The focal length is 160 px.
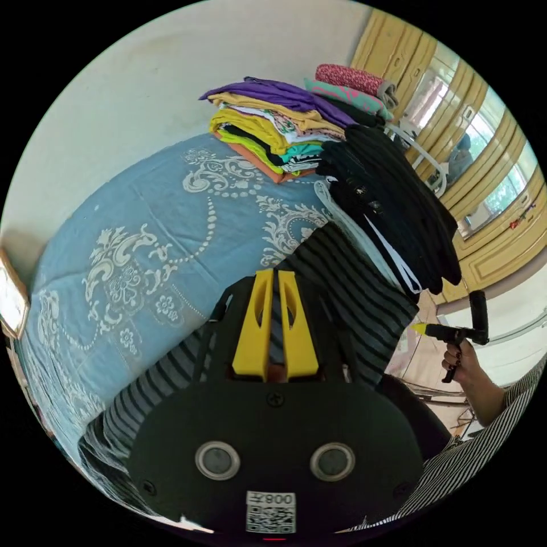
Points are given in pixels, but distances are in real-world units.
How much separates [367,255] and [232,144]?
58.8 centimetres

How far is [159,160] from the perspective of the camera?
0.400m

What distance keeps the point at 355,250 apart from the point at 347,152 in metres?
0.226

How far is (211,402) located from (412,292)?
1.442 feet

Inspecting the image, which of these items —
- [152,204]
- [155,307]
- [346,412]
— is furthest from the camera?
[152,204]

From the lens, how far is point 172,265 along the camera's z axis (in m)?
0.299

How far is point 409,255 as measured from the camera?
27.4 cm

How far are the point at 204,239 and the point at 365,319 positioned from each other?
0.392 metres

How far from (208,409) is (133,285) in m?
0.366

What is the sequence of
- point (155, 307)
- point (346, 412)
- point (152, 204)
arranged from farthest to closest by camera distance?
point (152, 204) > point (155, 307) > point (346, 412)

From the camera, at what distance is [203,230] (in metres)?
0.338

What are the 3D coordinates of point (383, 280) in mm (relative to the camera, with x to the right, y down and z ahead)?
(261, 4, 341)

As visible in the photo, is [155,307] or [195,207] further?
[195,207]

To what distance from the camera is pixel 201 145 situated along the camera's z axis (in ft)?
1.516

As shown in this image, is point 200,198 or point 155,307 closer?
point 155,307

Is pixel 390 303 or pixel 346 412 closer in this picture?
pixel 346 412

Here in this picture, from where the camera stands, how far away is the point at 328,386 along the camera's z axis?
5.0 cm

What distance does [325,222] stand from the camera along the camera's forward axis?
40.6cm

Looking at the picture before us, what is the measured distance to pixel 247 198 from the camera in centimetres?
39.2

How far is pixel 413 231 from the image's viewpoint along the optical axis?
9.76 inches

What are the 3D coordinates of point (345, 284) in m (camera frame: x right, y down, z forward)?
(0.146, 0.012, 0.324)

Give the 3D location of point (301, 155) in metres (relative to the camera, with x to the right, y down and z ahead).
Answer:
(0.067, -0.338, 0.363)
